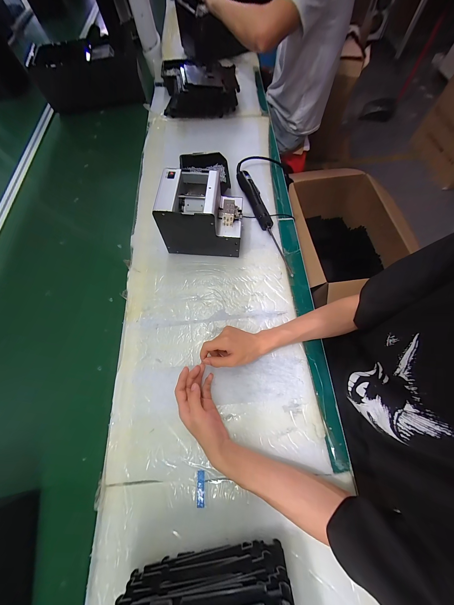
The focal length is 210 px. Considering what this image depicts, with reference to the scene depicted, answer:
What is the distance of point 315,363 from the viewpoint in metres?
0.443

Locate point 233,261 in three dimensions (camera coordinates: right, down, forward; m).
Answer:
(0.018, -0.104, 0.535)

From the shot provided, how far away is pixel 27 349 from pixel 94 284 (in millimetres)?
238

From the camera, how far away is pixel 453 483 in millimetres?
189

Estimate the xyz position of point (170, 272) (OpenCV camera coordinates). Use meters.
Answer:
(-0.140, -0.073, 0.521)

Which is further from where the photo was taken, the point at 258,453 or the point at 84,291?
the point at 84,291

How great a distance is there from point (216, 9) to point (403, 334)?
3.943 feet

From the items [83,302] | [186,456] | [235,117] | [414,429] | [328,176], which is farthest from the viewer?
[328,176]

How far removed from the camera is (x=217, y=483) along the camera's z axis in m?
0.359

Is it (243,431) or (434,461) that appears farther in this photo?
(243,431)

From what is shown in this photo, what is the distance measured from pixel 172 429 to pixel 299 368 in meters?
0.274

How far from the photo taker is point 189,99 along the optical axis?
697 mm

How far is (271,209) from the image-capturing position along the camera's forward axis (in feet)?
1.936

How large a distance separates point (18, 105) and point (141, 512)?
171.2 centimetres

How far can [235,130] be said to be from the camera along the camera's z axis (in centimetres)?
74.8

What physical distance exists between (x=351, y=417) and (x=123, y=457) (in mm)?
419

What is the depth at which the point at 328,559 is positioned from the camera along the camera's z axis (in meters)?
0.323

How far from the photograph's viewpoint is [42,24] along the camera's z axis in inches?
51.13

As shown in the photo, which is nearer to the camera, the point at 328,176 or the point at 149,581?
the point at 149,581

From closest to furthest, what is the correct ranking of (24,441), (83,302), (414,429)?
(414,429) → (24,441) → (83,302)

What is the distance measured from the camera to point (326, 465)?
14.45 inches

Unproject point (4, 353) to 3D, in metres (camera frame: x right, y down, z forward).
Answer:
(-0.566, 0.130, 0.537)

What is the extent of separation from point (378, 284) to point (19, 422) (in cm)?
83.4
